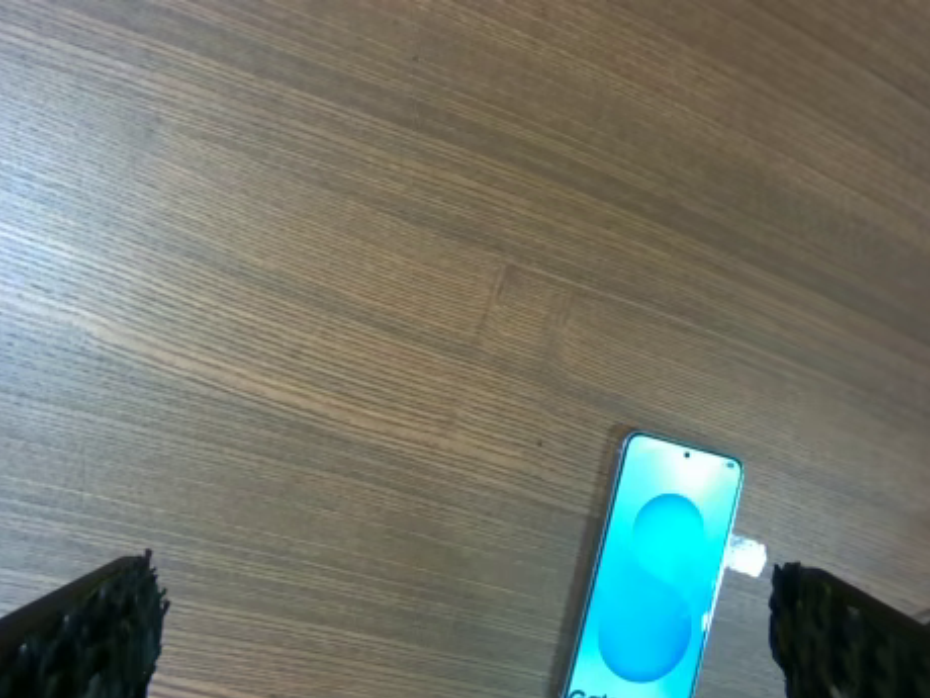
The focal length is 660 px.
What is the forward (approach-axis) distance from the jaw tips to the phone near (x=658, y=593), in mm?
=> The forward distance from the fingertips along the gripper's axis to the phone near (x=658, y=593) is 174 mm.
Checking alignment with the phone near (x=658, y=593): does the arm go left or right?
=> In the photo, the phone near (x=658, y=593) is found to the right of the gripper.
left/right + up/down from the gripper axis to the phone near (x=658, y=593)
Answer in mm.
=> The alignment correction needed for the phone near (x=658, y=593) in the gripper's own frame is 91 mm to the right and 175 mm down.
